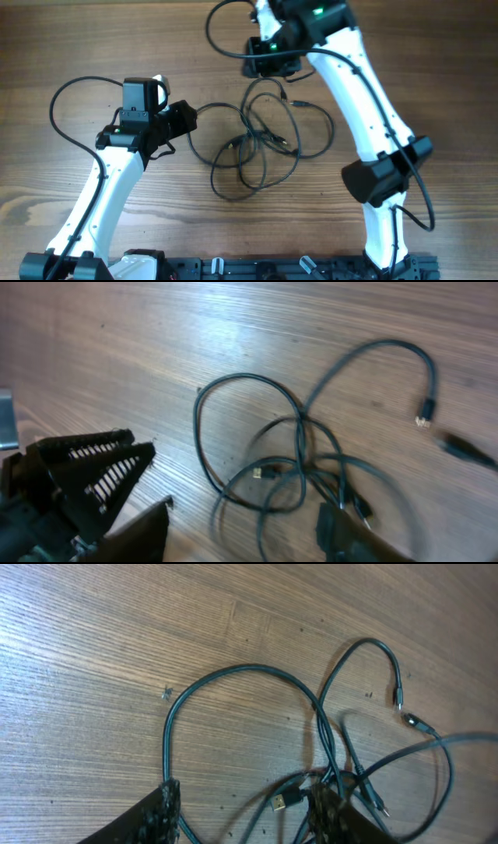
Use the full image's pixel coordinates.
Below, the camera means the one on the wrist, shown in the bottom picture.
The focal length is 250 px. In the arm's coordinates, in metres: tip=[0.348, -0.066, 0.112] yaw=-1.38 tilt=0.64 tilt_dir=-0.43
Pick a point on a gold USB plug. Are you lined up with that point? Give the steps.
Gold USB plug: at (282, 802)
Where the gripper would land, going straight down: (187, 751)
Offset right in the picture: about 0.090 m
Offset up in the picture: about -0.051 m
Picture right, in the arm's axes = (cos(yaw), sin(yaw)) = (cos(-1.38), sin(-1.38)) = (0.190, -0.982)
Picture up, in the arm's axes = (-sin(yaw), cos(yaw)) = (0.982, 0.190)
Move = offset right * picture right + offset up * picture up = 0.090 * (0.190, -0.982) + (-0.051) * (0.982, 0.190) = (-0.033, -0.098) m
Target = tip + move = (0.348, -0.066) + (-0.033, -0.098) = (0.315, -0.164) m
Length of the move = sqrt((-0.033)^2 + (-0.098)^2) = 0.103 m
Lined up (within 0.02 m)? 0.103 >= 0.02, so no
